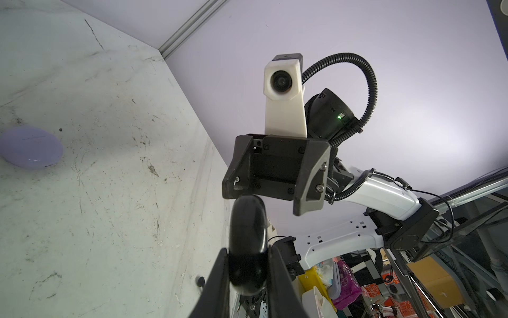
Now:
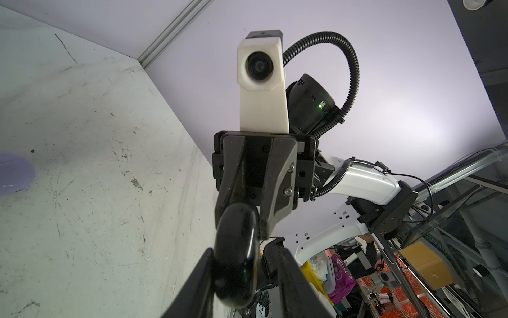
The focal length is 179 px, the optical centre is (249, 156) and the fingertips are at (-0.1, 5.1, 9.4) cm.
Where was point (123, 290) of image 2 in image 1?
[137, 272]
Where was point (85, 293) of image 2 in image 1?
[102, 270]
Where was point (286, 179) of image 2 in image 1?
[317, 176]
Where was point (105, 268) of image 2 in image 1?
[121, 248]
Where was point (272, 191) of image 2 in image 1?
[305, 185]
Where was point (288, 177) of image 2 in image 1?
[320, 175]
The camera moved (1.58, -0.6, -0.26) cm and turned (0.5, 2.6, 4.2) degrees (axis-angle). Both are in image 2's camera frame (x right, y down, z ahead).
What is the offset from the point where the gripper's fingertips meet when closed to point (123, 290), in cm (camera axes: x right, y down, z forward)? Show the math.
Match in image 1: (137, 272)
Lens distortion: small, but non-square pixels can throw off triangulation
Depth ≈ 25.3 cm
Right of the camera ≈ -17.7 cm
Down from the camera ≈ 17.7 cm
From the fingertips = (right, down, depth) - fingertips = (-17.7, 17.7, 25.3) - (-0.1, 5.1, 9.4) = (-17.6, 12.6, 15.9) cm
Between the fingers? no
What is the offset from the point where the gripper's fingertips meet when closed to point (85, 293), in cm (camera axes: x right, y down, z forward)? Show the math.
Match in image 1: (102, 270)
Lens distortion: small
Without the rotation = (102, 270) rotated by (-0.5, -2.6, -4.2) degrees = (96, 288)
Parallax in x = 96 - 85 = 11 px
Pixels from centre = 96 - 249 = -153 px
Depth = (focal length × move right - pixels from centre × move ahead) / parallax = (179 × 1.58 - (-153) × (-0.26)) / 11 = (282.82 - 39.78) / 11 = 243.04 / 11 = 22.1 cm
Right of the camera ≈ -20.2 cm
Down from the camera ≈ 15.8 cm
From the fingertips = (right, down, depth) - fingertips = (-20.2, 15.8, 22.1) - (-0.1, 5.1, 9.4) = (-20.1, 10.7, 12.7) cm
Between the fingers? no
